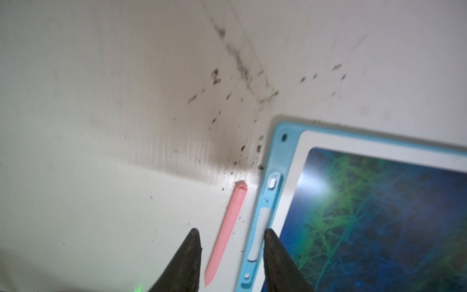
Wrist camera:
### side-to-side offset of the pink stylus from fingertips
Tell me briefly.
For the pink stylus: 0.2 in right.

### How far in front of the tool tip does the pink stylus sit along the gripper's axis, ignoring sideways offset? Answer in a sentence.
I'd say 1.1 in.

